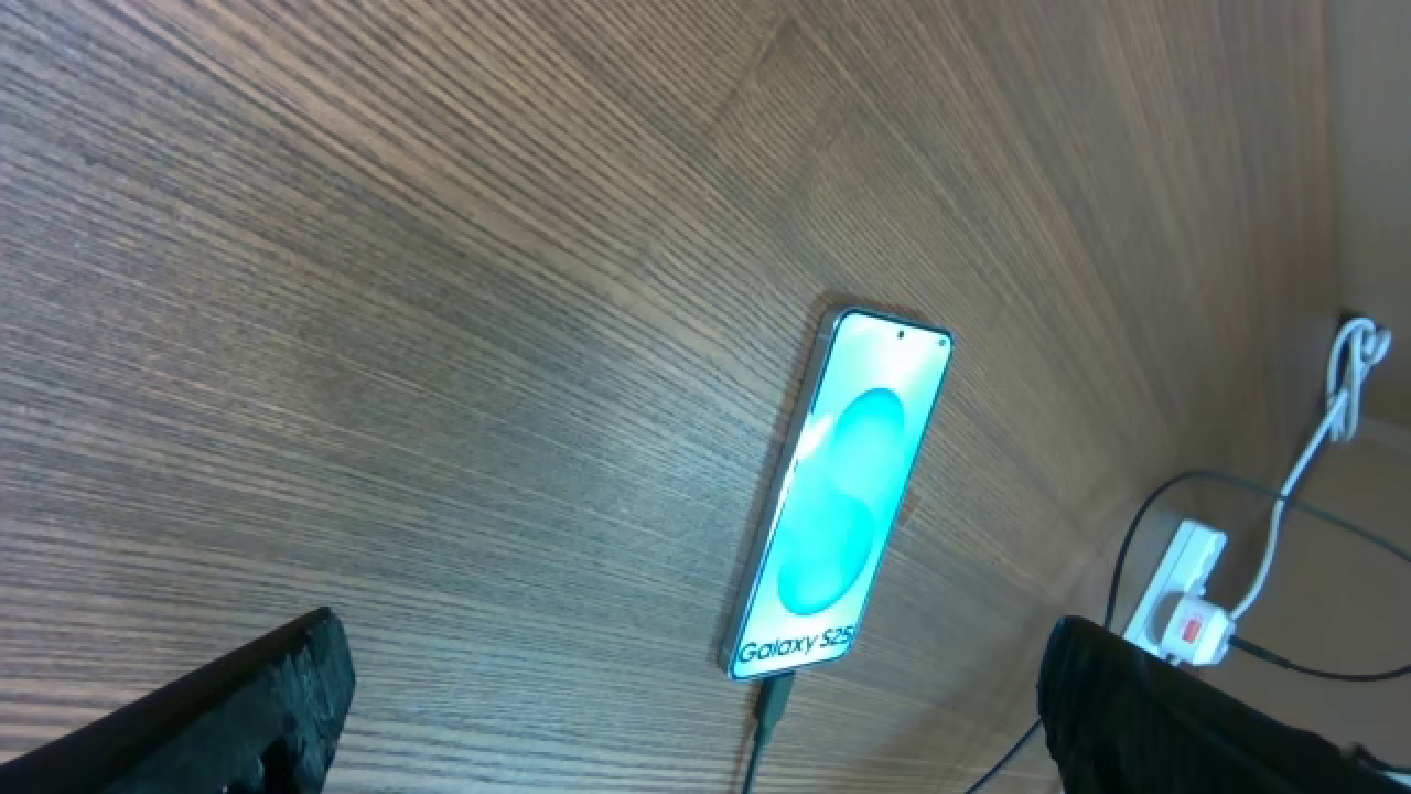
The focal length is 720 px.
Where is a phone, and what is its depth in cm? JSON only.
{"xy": [878, 362], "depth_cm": 25.7}
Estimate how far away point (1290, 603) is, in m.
0.79
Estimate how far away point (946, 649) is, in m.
0.39
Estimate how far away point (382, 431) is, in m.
0.17
